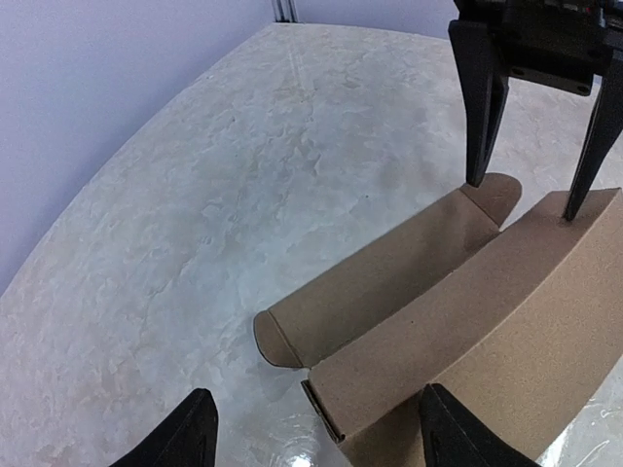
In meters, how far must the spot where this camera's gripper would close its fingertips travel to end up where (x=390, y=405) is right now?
0.023

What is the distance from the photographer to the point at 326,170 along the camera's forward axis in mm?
298

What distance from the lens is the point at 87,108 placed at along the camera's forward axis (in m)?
0.338

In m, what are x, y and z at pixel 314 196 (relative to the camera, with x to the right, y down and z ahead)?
(0.002, -0.031, 0.283)

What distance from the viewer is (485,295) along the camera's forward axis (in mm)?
119

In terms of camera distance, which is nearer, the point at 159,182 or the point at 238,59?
the point at 159,182

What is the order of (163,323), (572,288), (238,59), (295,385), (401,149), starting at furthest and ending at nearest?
(238,59)
(401,149)
(163,323)
(295,385)
(572,288)

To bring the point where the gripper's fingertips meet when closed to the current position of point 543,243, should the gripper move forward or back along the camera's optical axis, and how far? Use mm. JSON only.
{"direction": "forward", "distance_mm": 32}

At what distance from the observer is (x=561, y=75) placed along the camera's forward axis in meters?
0.135

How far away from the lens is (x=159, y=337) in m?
0.231

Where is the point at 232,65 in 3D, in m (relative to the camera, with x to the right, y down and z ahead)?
(-0.118, -0.248, 0.457)

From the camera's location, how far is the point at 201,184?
0.315 m

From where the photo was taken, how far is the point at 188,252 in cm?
27.1

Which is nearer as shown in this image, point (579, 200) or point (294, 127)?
point (579, 200)

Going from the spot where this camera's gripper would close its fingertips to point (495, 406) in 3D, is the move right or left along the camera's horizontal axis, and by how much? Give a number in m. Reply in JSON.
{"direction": "right", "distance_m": 0.062}

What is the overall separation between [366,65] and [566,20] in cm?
31.7

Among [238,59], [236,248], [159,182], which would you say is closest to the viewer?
[236,248]

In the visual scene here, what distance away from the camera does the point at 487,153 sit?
14.9 centimetres

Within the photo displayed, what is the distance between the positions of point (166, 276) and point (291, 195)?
0.406 ft

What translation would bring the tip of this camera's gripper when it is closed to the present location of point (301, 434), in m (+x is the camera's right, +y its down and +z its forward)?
(-0.008, 0.068, 0.087)

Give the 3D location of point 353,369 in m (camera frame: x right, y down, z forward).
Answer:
(0.015, 0.050, 0.120)

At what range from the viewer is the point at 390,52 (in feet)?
1.351

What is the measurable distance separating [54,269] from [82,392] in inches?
5.79

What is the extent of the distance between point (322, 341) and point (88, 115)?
0.378 meters

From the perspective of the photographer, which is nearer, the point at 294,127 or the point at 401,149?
the point at 401,149

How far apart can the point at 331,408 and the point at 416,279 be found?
138 mm

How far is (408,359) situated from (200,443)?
72 millimetres
